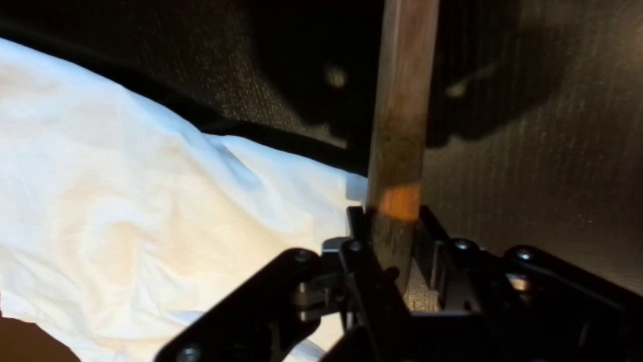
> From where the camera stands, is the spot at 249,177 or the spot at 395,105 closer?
the spot at 395,105
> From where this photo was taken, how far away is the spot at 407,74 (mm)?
about 141 millimetres
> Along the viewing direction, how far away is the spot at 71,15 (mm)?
about 173 millimetres
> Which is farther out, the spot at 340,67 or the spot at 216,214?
the spot at 216,214
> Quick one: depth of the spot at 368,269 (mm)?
about 107 millimetres
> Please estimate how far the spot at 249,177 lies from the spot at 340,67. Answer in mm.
about 71 millimetres
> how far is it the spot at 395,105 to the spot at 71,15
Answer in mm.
about 157 millimetres
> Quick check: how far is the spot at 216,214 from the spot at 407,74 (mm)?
about 125 millimetres
